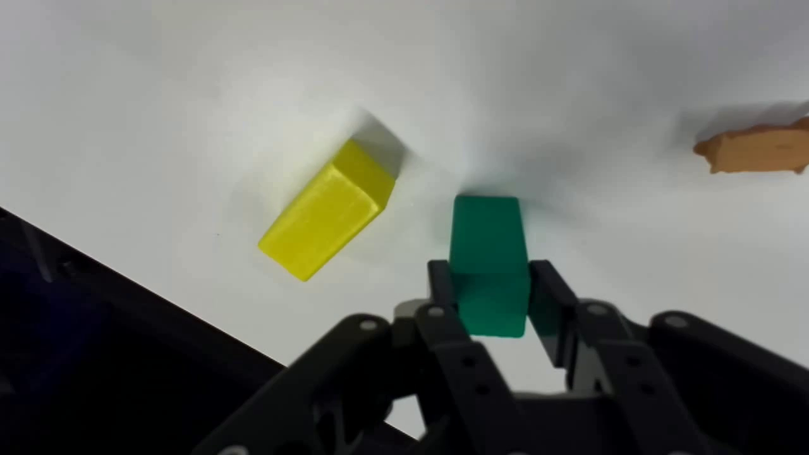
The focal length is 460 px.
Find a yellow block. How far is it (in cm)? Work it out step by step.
Location: (323, 215)
Edge pixels: (281, 264), (376, 163)
Size in pixels = sqrt((376 - 281)^2 + (264 - 163)^2) = 139 px
True size: about 6.4 cm
Depth = focal length * true size / size in pixels = 460 * 6.4 / 139 = 21.2 cm
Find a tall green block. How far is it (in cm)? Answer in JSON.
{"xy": [486, 233], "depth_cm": 18.5}
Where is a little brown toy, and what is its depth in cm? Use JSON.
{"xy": [758, 150], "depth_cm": 17.3}
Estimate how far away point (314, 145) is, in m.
0.214
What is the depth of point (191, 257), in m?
0.261
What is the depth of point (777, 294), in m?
0.221
